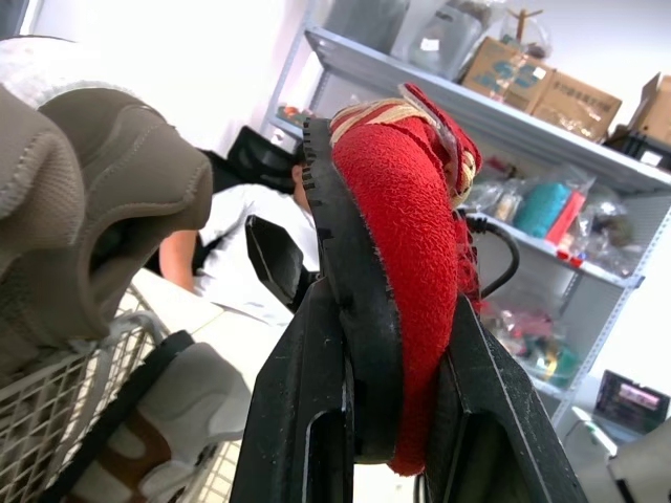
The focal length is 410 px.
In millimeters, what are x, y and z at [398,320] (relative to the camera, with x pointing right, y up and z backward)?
(9, -10, -64)

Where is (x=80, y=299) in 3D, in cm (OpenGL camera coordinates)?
(-9.8, -1.7, -15.4)

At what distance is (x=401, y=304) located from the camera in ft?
0.213

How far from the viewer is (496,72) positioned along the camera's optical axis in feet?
4.709

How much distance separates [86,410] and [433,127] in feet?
0.670

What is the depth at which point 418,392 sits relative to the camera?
2.57 inches

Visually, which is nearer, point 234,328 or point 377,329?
point 377,329

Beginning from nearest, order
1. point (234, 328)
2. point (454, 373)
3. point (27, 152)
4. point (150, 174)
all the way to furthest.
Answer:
point (454, 373) < point (27, 152) < point (150, 174) < point (234, 328)

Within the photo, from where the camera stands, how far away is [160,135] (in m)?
0.169

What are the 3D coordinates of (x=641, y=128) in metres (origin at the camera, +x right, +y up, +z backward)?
(0.988, 0.408, -1.352)

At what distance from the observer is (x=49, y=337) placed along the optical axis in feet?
0.536

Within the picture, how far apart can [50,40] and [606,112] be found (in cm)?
171.7

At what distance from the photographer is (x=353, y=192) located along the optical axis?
7.9cm

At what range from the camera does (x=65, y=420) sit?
0.652ft

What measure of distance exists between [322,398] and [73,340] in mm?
160

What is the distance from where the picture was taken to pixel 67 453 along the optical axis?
20.7cm

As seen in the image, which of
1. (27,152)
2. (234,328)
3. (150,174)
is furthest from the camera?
(234,328)

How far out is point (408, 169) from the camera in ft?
0.252

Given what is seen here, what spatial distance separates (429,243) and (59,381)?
189 mm

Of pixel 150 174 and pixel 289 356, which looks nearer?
pixel 289 356

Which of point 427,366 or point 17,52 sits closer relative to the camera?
point 427,366
